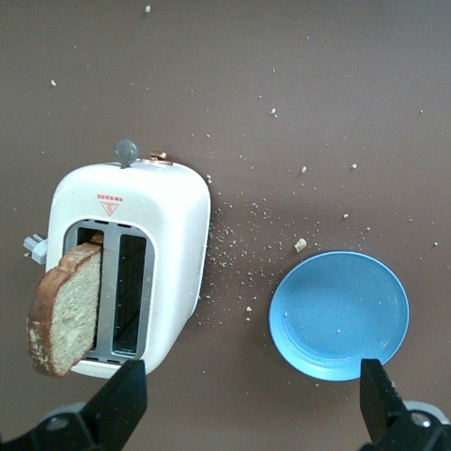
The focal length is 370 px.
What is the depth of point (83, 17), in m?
0.450
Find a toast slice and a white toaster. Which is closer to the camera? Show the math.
Toast slice: at (66, 310), depth ≈ 31.0 cm
White toaster: at (177, 221), depth ≈ 35.4 cm
Comparison: 31.0 < 35.4
Answer: toast slice
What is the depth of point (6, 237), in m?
0.507
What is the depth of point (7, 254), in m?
0.512
